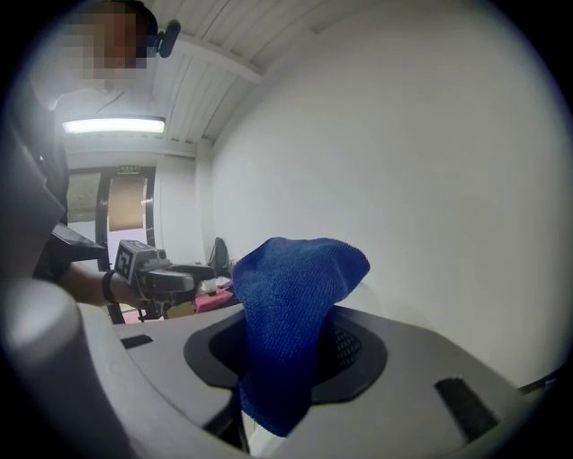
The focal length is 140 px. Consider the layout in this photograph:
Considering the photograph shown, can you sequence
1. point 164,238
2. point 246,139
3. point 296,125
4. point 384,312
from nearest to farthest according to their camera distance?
point 384,312 → point 296,125 → point 246,139 → point 164,238

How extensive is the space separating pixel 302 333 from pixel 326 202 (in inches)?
23.17

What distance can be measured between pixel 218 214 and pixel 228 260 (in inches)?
21.56

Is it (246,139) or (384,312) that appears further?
(246,139)

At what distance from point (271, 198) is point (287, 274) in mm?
809

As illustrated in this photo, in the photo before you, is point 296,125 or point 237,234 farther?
point 237,234

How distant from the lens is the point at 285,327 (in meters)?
0.065

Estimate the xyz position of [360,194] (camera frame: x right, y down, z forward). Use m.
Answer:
(0.294, -0.139, 0.495)

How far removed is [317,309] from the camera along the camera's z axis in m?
0.070

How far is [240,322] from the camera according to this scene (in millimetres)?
68

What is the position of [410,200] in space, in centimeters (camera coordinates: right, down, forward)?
(43.6, -10.3, 37.3)

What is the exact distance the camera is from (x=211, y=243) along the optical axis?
158.5 cm

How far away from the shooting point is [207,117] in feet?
4.047

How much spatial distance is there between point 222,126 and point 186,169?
2.722ft

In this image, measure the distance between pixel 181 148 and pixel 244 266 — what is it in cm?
242.2

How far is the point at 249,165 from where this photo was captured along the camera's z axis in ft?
3.347

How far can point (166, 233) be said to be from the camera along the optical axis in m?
1.484

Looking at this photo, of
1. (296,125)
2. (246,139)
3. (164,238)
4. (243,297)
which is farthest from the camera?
(164,238)

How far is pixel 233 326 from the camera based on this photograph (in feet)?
0.205

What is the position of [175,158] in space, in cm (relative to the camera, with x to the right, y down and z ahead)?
(-166.6, -106.2, 157.9)

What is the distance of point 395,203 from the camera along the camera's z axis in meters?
0.410

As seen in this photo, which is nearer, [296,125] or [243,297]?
[243,297]

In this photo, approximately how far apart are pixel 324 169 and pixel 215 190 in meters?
1.432
